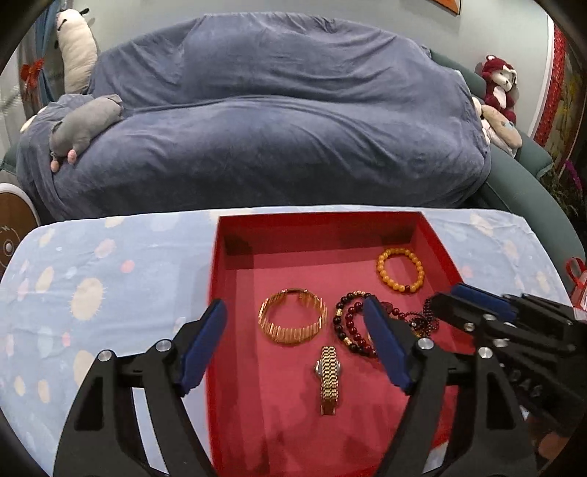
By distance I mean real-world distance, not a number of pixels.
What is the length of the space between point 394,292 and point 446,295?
0.11 meters

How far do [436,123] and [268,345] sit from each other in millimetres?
1143

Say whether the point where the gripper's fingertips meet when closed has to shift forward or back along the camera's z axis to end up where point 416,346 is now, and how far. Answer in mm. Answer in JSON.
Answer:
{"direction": "back", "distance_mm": 60}

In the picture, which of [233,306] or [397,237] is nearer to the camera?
[233,306]

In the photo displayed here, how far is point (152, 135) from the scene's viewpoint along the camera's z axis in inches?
23.86

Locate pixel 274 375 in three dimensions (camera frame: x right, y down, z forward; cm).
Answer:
(-1.6, 11.6, 16.6)

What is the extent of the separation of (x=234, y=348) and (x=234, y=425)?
7.2 cm

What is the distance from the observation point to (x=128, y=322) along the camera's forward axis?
0.585 ft

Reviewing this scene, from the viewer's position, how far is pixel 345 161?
2.251ft

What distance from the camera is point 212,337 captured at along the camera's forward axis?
95mm

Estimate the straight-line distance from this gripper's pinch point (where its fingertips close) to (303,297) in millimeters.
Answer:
93

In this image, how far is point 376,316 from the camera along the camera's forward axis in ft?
0.33

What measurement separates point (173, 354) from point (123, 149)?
810 millimetres

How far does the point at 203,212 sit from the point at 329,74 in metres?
0.94

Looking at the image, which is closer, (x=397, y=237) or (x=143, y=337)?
(x=143, y=337)

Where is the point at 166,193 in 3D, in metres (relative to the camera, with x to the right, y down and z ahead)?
(-0.413, -0.146, 0.644)

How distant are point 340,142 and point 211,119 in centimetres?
43.9

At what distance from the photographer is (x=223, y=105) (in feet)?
2.45

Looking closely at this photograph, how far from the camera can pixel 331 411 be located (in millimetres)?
142

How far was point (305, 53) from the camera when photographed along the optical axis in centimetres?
78.9

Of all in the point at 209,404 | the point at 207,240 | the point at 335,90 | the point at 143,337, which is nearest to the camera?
the point at 209,404

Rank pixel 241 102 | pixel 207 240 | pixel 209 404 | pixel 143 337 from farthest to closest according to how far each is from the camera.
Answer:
pixel 241 102 → pixel 207 240 → pixel 143 337 → pixel 209 404

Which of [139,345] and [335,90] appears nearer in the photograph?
[139,345]

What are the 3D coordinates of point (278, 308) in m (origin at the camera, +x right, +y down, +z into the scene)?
(-0.014, 0.067, 0.210)

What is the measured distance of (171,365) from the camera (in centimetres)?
6.6

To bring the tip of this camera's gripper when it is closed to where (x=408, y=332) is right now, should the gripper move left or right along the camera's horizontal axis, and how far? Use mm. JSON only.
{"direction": "right", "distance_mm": 50}

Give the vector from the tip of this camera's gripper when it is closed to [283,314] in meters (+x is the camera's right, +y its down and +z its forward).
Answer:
(-0.009, 0.037, 0.076)
